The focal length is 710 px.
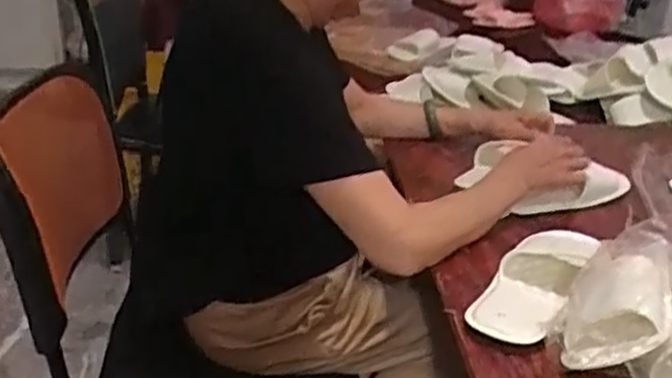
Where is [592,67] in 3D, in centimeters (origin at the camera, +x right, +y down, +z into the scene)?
(57.9, -27.4, 159.2)

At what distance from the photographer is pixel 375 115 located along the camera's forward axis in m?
1.229

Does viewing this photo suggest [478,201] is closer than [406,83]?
Yes

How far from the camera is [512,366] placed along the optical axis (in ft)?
2.174

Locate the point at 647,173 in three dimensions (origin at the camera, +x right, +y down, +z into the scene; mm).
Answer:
(464, -24, 1051)

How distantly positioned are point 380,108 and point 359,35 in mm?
954

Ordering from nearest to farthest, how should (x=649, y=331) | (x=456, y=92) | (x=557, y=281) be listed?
(x=649, y=331) → (x=557, y=281) → (x=456, y=92)

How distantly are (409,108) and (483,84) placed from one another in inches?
13.18

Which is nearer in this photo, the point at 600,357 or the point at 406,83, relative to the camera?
the point at 600,357

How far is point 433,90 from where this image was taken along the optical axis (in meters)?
1.486

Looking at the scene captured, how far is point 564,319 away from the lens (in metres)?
0.689

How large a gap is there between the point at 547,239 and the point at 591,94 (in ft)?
2.549

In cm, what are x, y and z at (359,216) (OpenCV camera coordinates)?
(2.6, 3.0, 77.3)

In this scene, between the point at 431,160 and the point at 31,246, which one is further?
the point at 431,160

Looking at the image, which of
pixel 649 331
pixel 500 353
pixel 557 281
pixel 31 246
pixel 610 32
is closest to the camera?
pixel 649 331

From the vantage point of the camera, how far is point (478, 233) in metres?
0.866

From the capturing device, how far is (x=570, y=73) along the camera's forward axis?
1577 millimetres

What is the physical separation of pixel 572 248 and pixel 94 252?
1.670 m

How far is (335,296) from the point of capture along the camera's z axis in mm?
984

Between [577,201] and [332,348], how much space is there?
0.399m

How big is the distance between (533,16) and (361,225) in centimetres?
179.6

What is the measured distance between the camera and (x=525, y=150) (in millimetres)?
974

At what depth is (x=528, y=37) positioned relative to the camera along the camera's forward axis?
6.680 ft
